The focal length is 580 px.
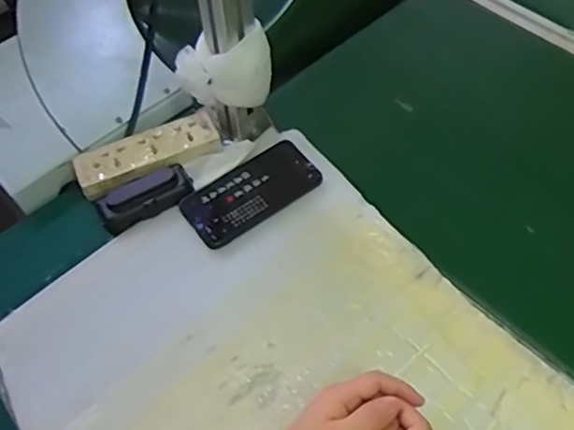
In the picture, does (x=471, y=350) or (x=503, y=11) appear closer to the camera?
(x=471, y=350)

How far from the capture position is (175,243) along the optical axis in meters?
0.633

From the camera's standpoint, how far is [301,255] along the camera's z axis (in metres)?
0.622

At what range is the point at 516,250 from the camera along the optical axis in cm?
77.3

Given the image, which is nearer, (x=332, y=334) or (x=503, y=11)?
(x=332, y=334)

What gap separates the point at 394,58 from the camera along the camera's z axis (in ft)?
2.457

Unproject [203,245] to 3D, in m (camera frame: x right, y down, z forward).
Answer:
(-0.090, 0.033, 0.630)

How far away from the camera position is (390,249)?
0.625 metres

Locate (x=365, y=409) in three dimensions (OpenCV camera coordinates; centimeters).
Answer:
(6.4, 15.7, 47.0)

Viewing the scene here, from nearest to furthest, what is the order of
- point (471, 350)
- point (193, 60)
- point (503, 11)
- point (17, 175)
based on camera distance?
point (471, 350) → point (193, 60) → point (17, 175) → point (503, 11)

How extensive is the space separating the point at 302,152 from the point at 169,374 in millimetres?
291

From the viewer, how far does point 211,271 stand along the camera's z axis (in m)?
0.618

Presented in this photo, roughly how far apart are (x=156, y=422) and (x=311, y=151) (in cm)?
34.0

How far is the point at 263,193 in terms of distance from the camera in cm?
66.3

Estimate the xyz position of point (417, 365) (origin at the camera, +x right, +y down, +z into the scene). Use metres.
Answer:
(0.125, 0.144, 0.557)

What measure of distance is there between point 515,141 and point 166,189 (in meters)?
0.440

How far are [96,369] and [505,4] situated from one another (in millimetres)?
738

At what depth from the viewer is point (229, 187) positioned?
66.8 centimetres

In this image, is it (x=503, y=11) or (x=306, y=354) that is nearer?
(x=306, y=354)

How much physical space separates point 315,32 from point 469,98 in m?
0.265

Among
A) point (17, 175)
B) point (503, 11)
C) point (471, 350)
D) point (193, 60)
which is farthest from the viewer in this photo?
point (503, 11)

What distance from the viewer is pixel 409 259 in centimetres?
61.9

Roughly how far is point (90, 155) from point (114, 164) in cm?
3.5
